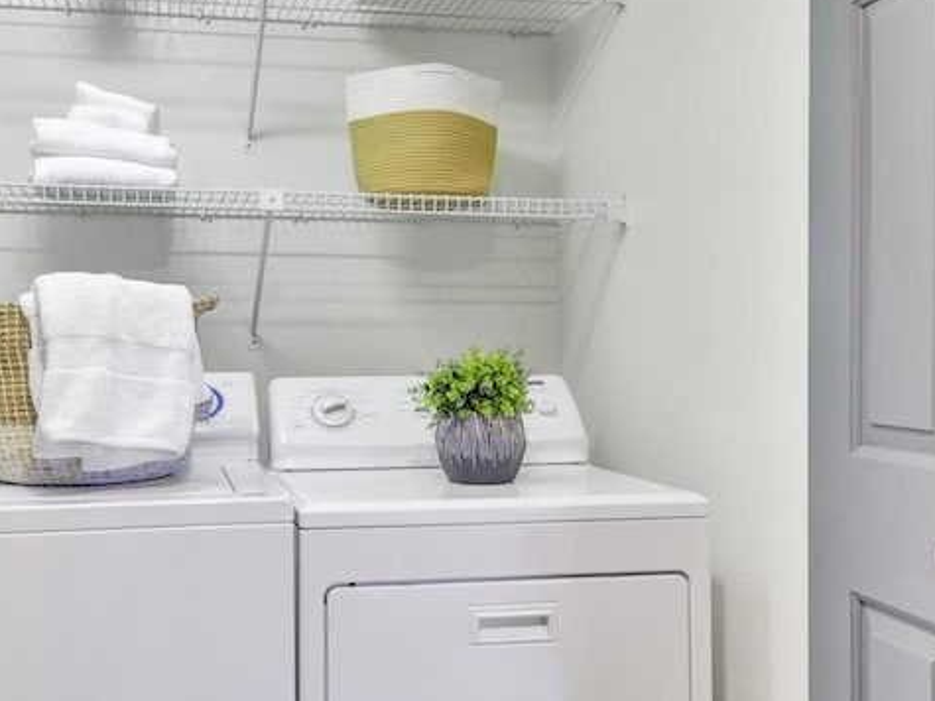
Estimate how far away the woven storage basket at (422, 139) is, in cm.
192.6
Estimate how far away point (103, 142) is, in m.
1.772
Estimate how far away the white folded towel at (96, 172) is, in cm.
176.7
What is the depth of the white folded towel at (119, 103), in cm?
180.5
